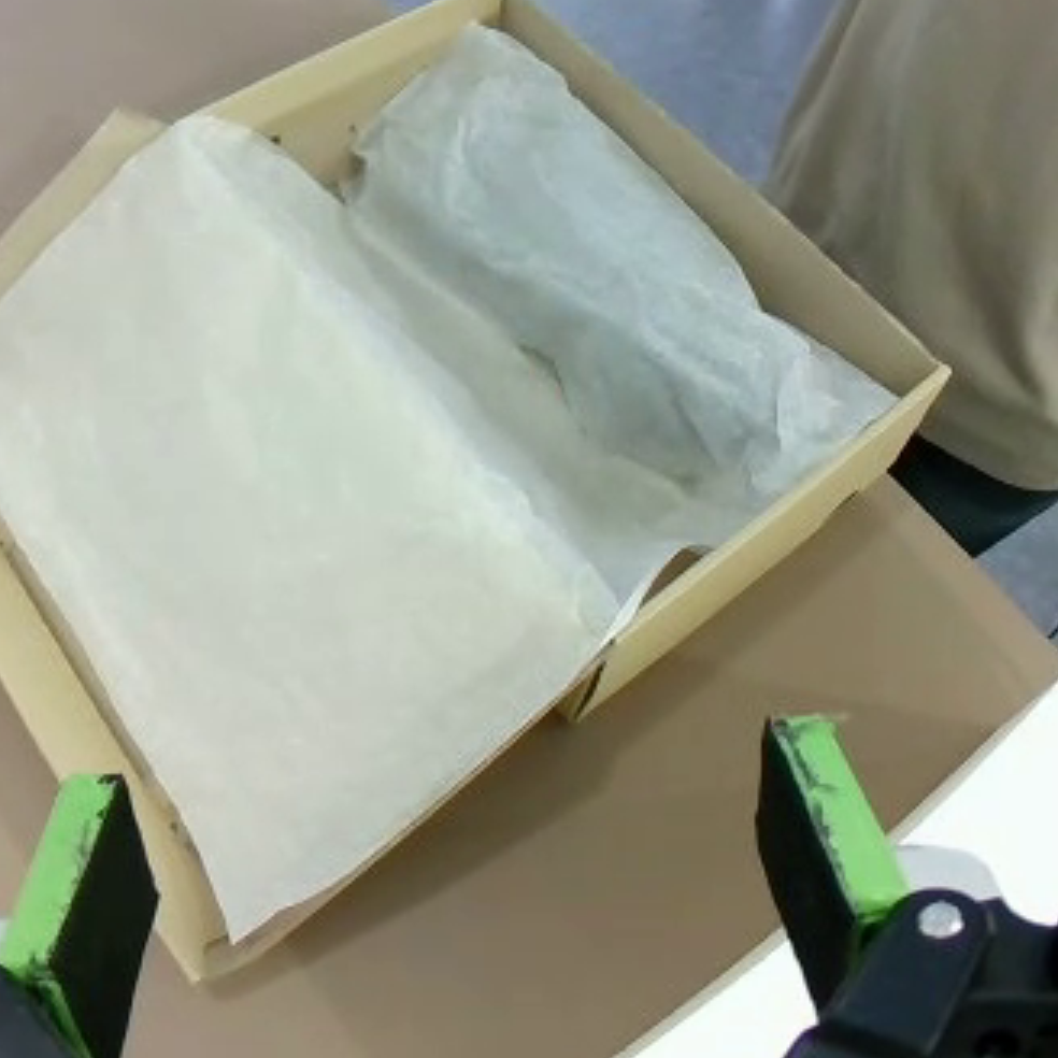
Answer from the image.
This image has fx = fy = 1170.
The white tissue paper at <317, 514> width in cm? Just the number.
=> 35.9
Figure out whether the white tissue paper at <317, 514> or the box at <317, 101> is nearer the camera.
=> white tissue paper
